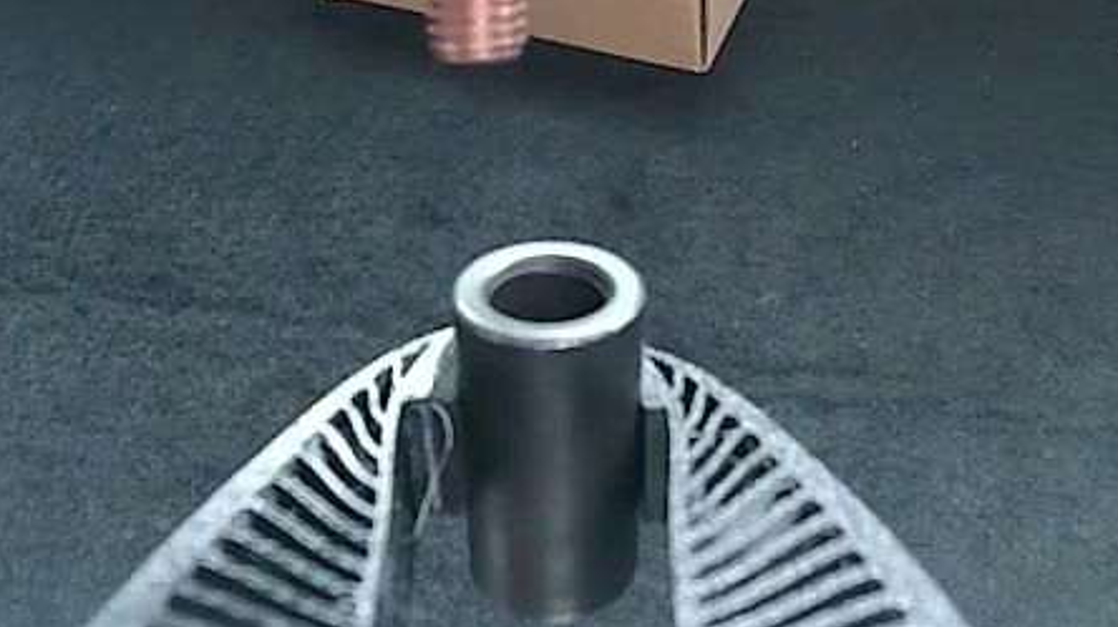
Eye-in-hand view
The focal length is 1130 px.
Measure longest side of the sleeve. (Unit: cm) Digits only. 4.2
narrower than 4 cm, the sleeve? Yep.
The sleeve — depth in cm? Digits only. 11.6
